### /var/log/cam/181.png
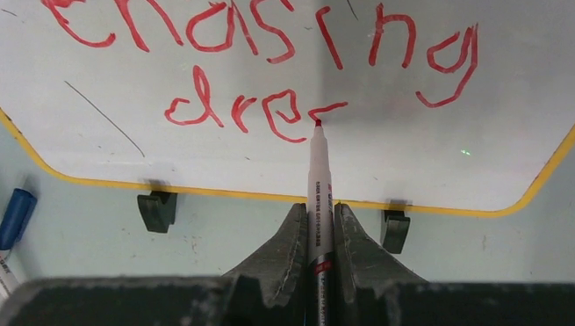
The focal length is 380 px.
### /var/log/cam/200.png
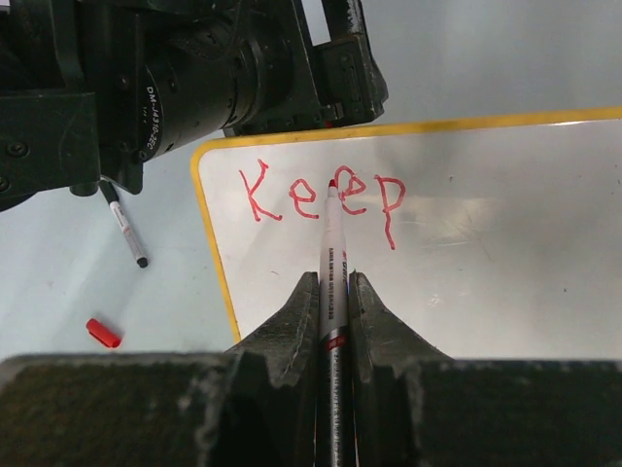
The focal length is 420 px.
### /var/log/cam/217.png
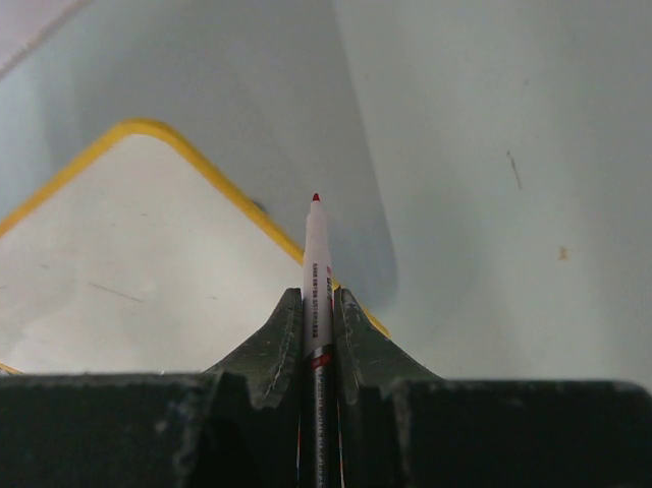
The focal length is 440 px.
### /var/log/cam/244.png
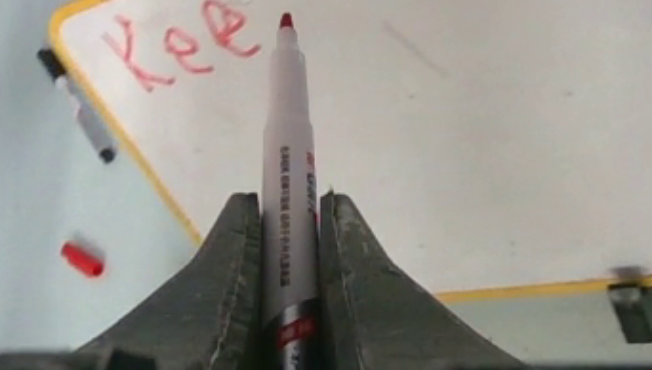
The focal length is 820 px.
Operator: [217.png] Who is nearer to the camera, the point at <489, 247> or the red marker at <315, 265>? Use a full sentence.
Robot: Between the point at <489, 247> and the red marker at <315, 265>, the one that comes first in depth is the red marker at <315, 265>.
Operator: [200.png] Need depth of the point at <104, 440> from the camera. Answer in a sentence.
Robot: The distance from the camera to the point at <104, 440> comes out to 1.3 in.
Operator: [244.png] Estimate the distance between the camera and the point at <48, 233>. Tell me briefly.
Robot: The depth at the point at <48, 233> is 25.9 in.
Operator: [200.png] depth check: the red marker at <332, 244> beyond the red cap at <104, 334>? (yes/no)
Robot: No
